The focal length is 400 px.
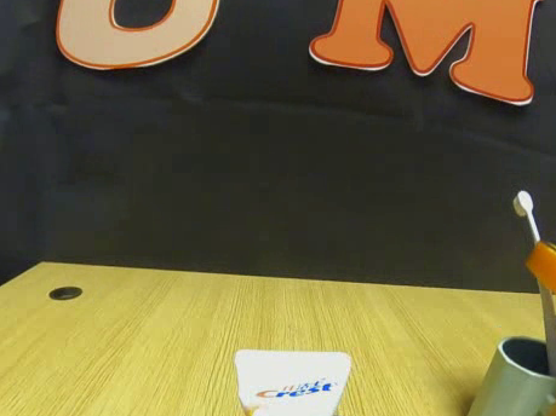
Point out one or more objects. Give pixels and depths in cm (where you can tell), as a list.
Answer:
- wooden desktop [22, 399]: 30.1 cm
- white toothpaste tube [293, 396]
- toothbrush [550, 339]
- grey cup [516, 396]: 24.9 cm

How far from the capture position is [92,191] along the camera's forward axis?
0.688 m

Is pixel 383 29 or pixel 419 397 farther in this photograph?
pixel 383 29

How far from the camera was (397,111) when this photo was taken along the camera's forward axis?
63.8 cm

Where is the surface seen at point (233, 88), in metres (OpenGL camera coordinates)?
(-0.074, 0.232, -0.629)

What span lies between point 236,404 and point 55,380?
21.6 cm

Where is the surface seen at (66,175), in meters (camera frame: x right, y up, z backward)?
(-0.405, 0.091, -0.676)

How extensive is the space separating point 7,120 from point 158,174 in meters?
0.363

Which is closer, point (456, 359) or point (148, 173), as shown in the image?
point (456, 359)

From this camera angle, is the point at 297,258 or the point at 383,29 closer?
the point at 383,29

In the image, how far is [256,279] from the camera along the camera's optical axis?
73.6cm

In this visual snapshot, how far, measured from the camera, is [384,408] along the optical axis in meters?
0.346

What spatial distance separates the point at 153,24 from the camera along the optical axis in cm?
58.3

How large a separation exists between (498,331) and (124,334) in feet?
1.977

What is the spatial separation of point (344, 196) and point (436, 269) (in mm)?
259

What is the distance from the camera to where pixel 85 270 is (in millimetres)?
734

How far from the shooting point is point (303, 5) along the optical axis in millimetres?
575

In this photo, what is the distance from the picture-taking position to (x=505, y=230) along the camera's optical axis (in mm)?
698
